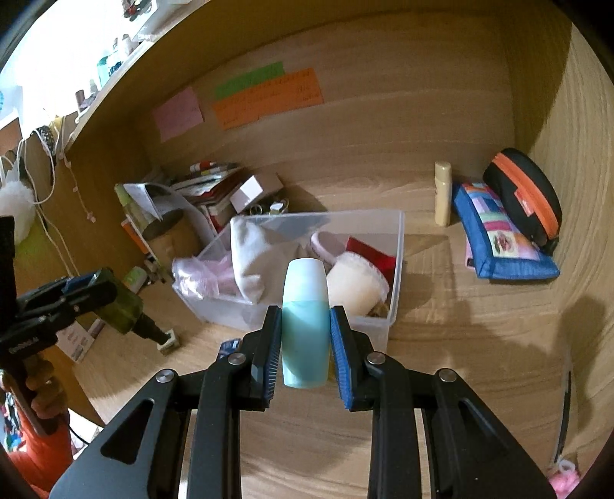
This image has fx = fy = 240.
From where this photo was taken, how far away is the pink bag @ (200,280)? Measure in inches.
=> 8.7 in.
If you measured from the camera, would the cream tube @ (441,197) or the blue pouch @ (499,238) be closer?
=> the blue pouch
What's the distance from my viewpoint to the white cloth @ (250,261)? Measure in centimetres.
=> Estimated at 20.0 cm.
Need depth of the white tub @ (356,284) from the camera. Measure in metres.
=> Around 0.206 m.
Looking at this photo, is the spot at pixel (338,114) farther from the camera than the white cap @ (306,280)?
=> yes
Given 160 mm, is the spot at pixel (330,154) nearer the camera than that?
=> no
